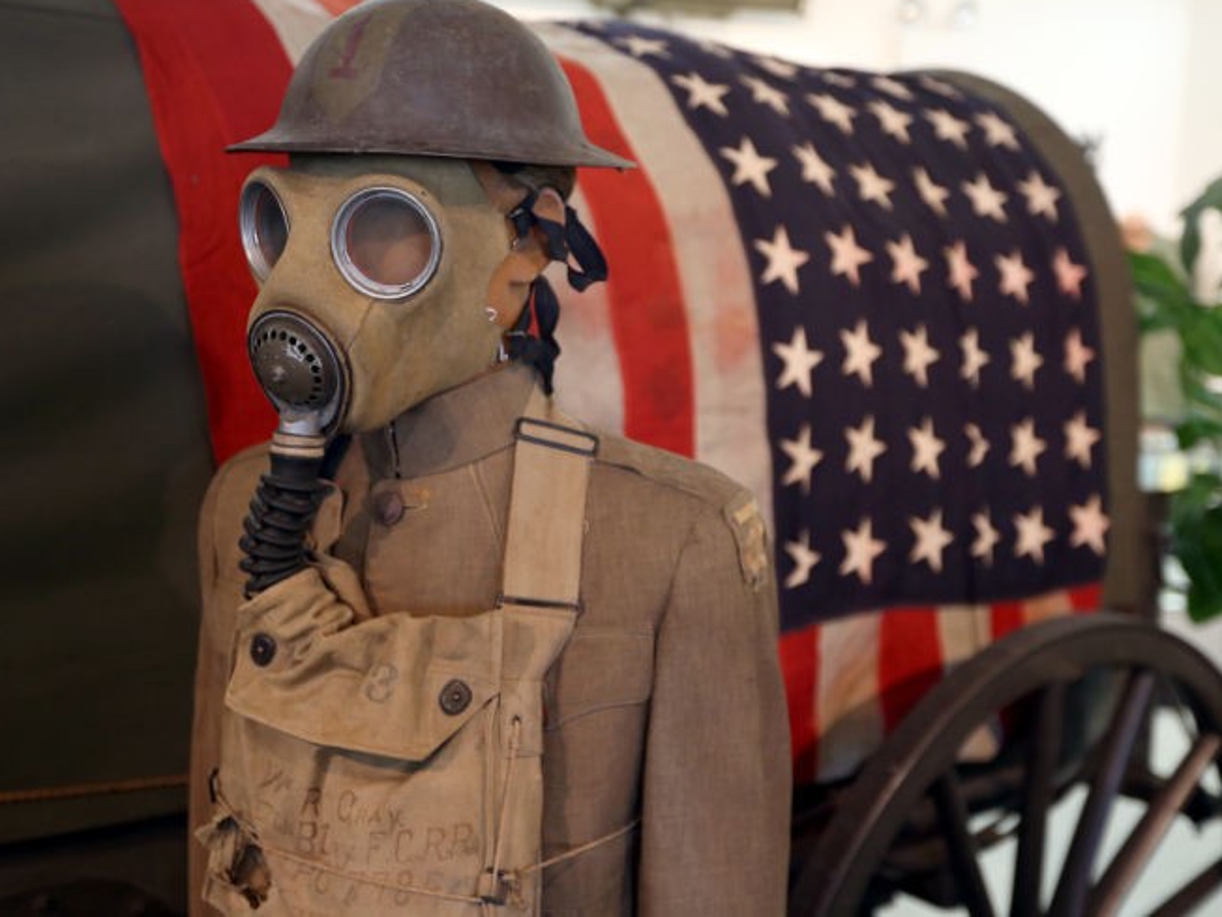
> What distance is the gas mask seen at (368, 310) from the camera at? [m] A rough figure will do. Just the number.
1.4
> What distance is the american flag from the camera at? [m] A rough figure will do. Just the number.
2.2
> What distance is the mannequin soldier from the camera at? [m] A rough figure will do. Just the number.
1.6
